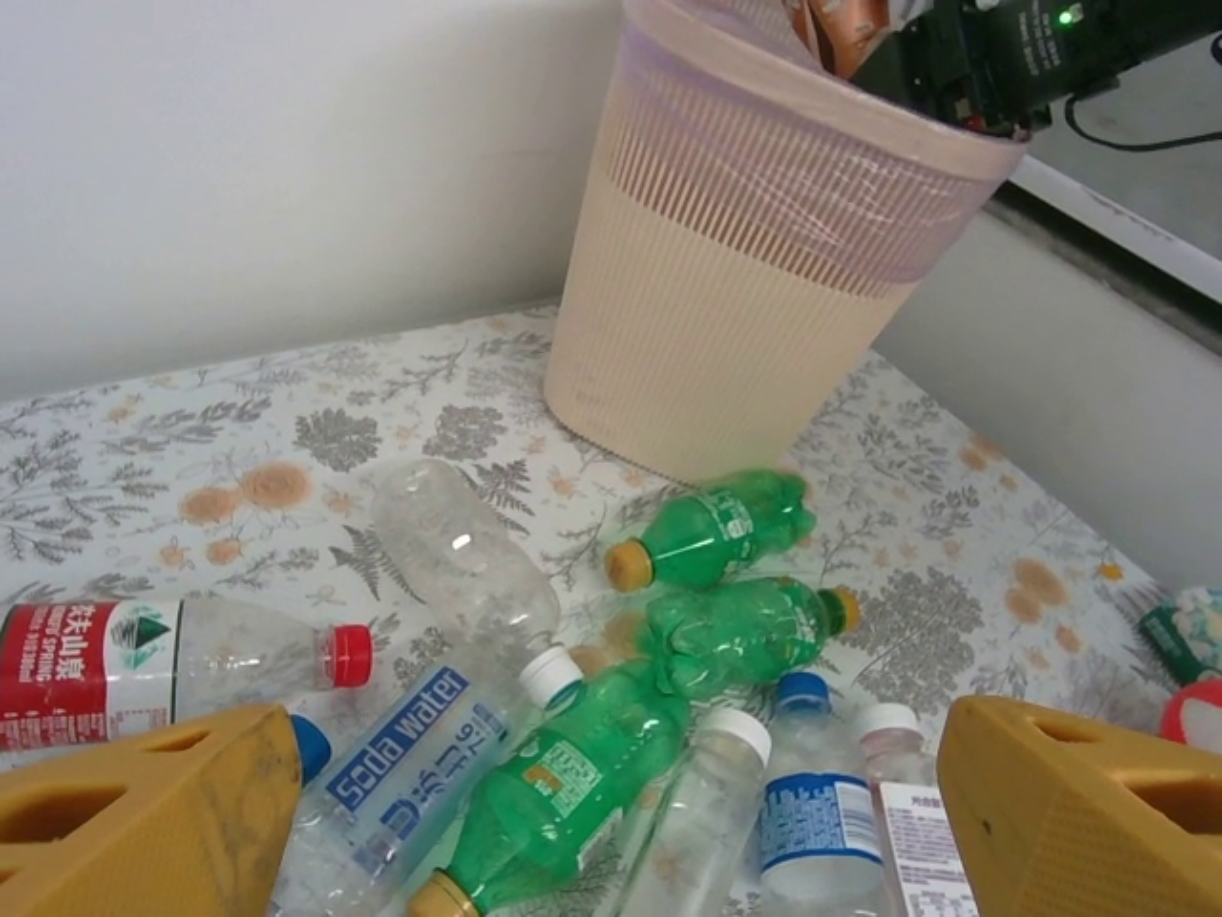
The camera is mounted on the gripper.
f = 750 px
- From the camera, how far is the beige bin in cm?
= 40.2
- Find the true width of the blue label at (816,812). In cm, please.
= 3.8
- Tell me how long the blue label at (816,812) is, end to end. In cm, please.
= 5.4
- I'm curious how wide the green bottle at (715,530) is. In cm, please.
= 5.8
